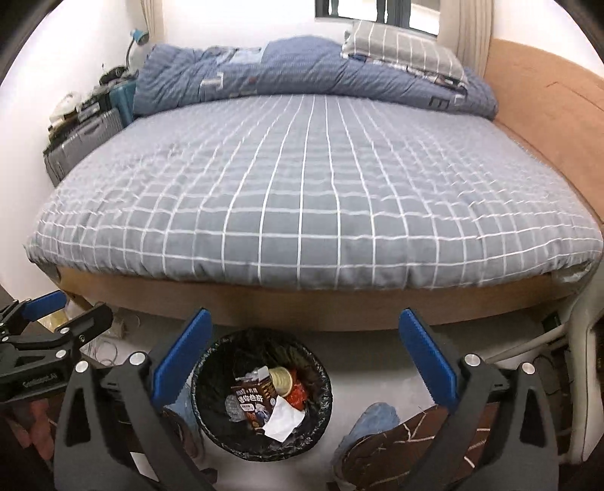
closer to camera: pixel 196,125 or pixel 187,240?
Pixel 187,240.
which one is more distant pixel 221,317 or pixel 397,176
Pixel 221,317.
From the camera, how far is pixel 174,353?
7.1 centimeters.
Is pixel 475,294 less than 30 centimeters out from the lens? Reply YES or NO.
NO.
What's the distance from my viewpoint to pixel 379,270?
29.1 centimeters.
